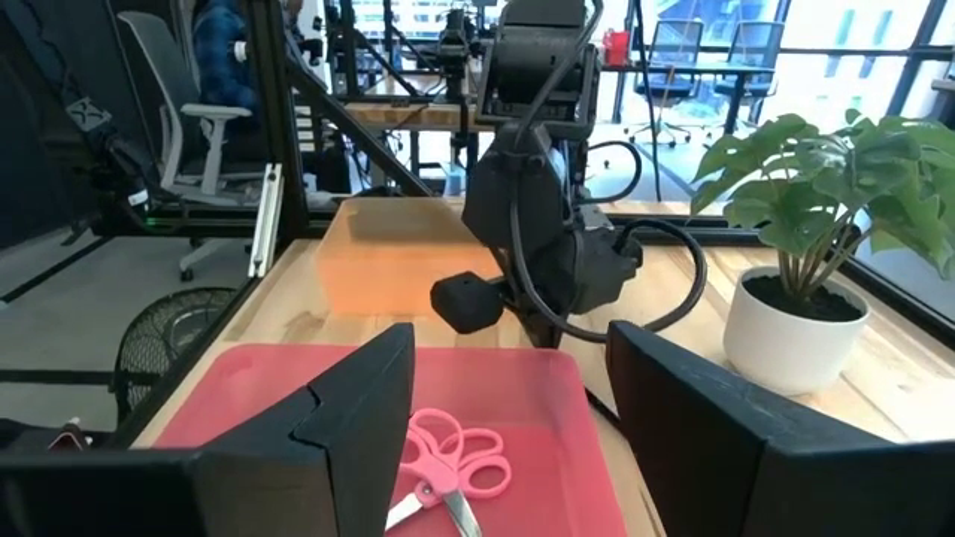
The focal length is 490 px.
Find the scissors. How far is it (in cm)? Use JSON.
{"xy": [445, 470], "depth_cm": 32.0}
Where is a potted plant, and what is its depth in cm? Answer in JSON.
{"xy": [851, 185], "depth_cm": 31.2}
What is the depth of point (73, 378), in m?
1.634
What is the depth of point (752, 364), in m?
0.408
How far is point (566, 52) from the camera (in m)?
0.320
